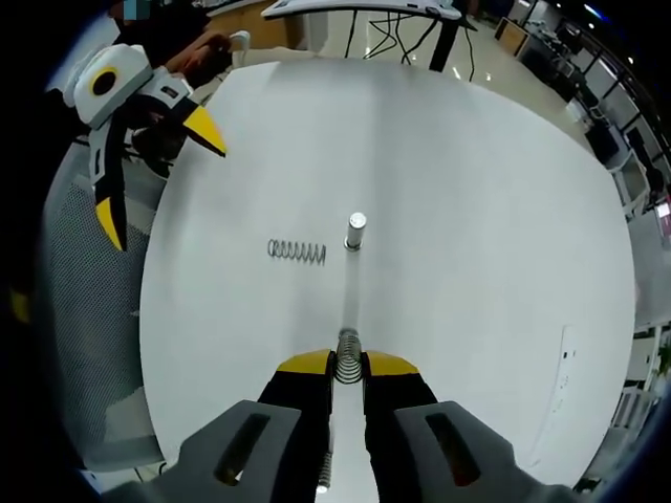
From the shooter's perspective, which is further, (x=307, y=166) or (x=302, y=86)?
(x=302, y=86)

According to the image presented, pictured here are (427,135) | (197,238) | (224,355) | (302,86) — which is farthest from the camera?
(302,86)

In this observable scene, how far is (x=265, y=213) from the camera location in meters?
0.211

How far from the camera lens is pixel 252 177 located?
22.1 centimetres

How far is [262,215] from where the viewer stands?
0.691 ft

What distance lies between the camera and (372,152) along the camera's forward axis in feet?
0.750

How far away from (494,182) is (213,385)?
0.401 metres

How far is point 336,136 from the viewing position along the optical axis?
233 mm

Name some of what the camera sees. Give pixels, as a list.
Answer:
- small coiled steel spring [348,373]

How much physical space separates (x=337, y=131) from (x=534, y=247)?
28.9 cm

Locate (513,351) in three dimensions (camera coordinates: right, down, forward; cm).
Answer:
(19.2, 10.8, 18.1)

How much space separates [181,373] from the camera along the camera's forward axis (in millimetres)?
172

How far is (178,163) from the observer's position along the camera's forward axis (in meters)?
0.230

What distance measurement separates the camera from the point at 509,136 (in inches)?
9.79

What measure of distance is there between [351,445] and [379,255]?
195 millimetres

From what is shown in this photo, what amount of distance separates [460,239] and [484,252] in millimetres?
33

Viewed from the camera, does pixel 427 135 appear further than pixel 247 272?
Yes

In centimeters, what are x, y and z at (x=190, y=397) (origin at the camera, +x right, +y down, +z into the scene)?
(-17.1, 15.7, 16.5)
